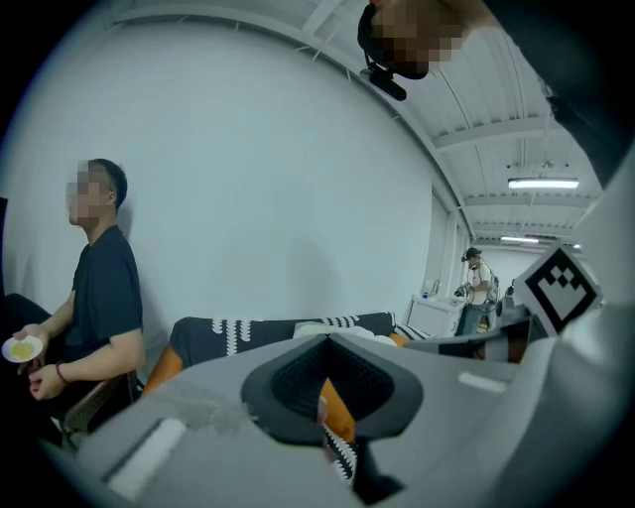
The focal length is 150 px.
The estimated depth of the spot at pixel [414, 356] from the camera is 6.8cm.
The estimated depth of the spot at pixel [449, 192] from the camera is 225.2cm.
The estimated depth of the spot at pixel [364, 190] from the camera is 99.0cm.
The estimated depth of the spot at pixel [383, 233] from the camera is 112.2cm.
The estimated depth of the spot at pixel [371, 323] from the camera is 102.4cm.
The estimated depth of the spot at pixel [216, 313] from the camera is 56.7cm.
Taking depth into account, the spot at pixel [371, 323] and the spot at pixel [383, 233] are 68.7cm apart.
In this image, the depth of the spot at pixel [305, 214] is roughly 76.9cm.
